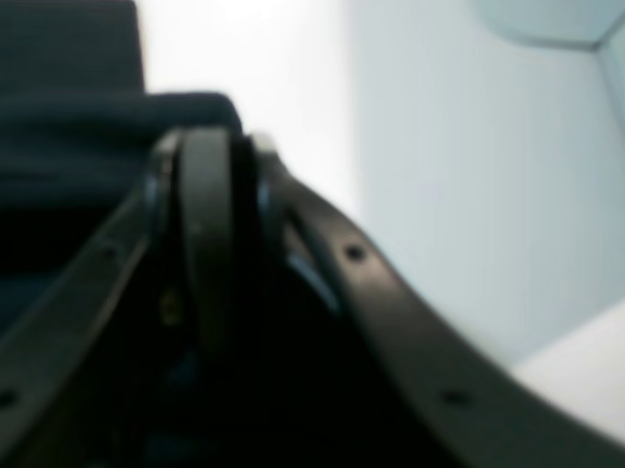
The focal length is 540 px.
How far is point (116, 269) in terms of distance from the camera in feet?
0.257

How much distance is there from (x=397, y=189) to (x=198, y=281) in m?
0.144

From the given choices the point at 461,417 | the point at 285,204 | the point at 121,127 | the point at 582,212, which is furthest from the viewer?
the point at 582,212

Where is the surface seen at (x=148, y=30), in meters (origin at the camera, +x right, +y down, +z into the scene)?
(-0.074, -0.092, 0.234)

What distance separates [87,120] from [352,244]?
0.136 metres

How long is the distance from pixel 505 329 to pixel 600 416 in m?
0.041

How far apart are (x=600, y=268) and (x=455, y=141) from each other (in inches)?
2.98

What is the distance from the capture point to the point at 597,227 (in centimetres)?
24.3

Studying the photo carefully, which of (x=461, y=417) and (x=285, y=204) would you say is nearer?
(x=461, y=417)

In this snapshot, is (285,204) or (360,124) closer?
(285,204)

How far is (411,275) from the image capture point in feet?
0.697

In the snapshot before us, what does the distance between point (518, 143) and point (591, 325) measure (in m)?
0.081

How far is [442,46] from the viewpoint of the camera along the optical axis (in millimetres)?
268

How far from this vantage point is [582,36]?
0.290 meters

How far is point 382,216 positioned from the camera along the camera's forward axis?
22.1 cm

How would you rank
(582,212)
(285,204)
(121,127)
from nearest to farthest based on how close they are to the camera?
(285,204), (121,127), (582,212)

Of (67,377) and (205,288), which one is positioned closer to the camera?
(67,377)

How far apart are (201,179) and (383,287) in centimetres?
4.0

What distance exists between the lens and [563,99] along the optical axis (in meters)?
0.270

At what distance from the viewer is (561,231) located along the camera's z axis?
0.238 metres

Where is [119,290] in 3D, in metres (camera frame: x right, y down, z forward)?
(-0.028, 0.008, 0.074)

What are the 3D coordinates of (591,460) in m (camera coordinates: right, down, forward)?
(0.025, 0.020, 0.054)

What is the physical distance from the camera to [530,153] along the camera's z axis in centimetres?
25.2
